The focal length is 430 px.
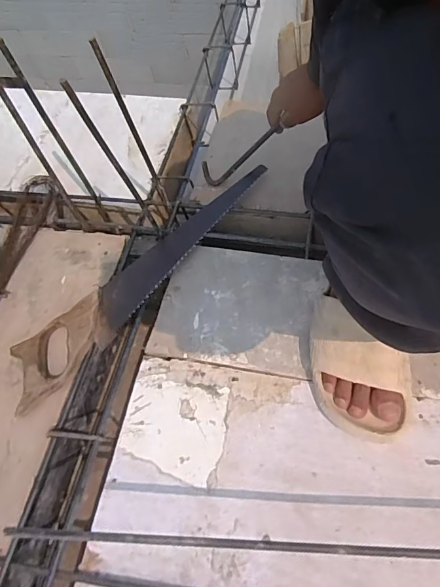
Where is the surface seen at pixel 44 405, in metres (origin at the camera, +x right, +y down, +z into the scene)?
(-0.208, 0.122, 0.603)

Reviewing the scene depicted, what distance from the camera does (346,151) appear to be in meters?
0.22

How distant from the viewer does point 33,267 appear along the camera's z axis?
71.0 cm

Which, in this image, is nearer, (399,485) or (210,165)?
(399,485)

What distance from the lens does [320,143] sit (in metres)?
0.68

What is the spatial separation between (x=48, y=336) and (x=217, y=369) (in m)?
0.23

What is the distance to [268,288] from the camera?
638 millimetres

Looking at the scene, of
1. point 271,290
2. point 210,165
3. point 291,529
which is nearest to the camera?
point 291,529

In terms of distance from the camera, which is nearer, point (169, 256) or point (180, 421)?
point (180, 421)

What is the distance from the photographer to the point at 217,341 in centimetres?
61.5

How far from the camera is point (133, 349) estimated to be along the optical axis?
0.73m

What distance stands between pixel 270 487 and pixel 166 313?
0.25 meters

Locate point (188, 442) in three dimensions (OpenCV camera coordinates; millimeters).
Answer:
(-31, 161, 567)

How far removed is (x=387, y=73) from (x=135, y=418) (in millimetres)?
498

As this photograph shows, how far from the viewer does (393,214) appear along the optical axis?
0.650ft

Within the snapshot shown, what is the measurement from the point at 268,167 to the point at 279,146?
0.136 feet

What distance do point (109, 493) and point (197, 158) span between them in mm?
523

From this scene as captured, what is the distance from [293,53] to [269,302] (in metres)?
1.38

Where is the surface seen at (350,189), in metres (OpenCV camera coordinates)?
(0.069, -0.056, 0.211)

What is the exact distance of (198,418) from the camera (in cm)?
57.6

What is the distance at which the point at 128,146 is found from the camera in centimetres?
82.9

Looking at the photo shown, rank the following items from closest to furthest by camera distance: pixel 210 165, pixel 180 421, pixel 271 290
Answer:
pixel 180 421 → pixel 271 290 → pixel 210 165

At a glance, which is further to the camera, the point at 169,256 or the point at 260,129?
the point at 260,129
